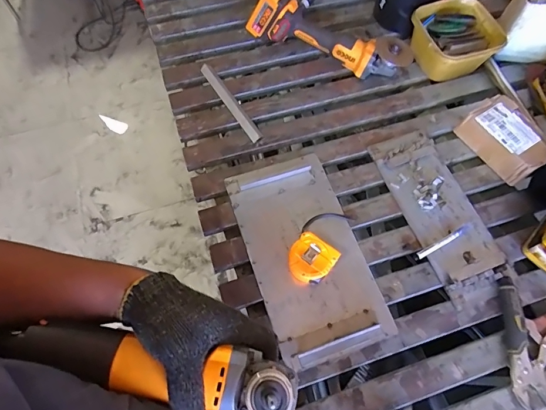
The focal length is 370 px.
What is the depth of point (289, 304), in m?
0.68
